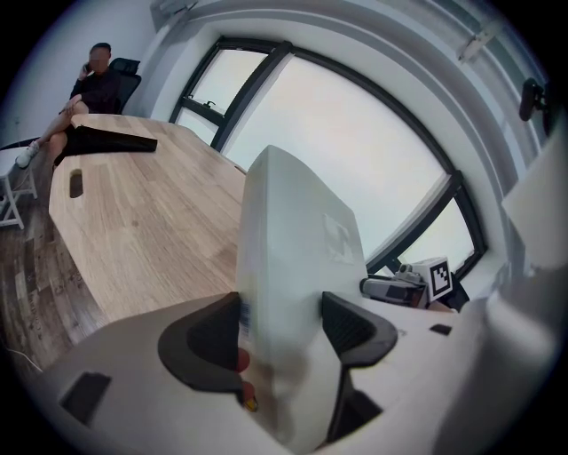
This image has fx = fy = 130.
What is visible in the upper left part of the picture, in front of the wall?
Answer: A seated person in dark clothing
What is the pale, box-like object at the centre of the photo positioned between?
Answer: It is between the two black gripper fingers.
how far the slab near (297,259) from the spot at (256,124)
(Unit: millimetres) Format: JSON
Answer: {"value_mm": 1249}
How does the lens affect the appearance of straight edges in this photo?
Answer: They appear curved, as with a fisheye lens.
How far is the spot at (218,195) from the spot at (391,230), in millimetres? Format: JSON
Answer: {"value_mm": 1165}
Work out how far the slab near (297,259) is from the camera's viewpoint. (Unit: millimetres) Format: JSON
Answer: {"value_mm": 96}
